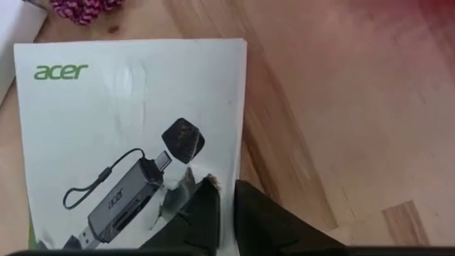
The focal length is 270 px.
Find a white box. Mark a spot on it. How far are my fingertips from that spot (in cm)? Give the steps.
Where the fingertips would meet: at (230, 194), depth ≈ 10.9 cm
White box: at (132, 141), depth ≈ 10.1 cm
Ahead = object depth − fingertip depth = 10.1 − 10.9 = -0.8 cm
Right of the fingertips ≈ -3.7 cm
Down from the fingertips ≈ -2.1 cm
Distance = √(ahead² + right² + down²) = √((-0.8)² + (-3.7)² + (-2.1)²) = 4.3 cm
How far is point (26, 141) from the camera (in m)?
0.106
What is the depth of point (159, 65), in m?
0.095
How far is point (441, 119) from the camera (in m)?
0.095
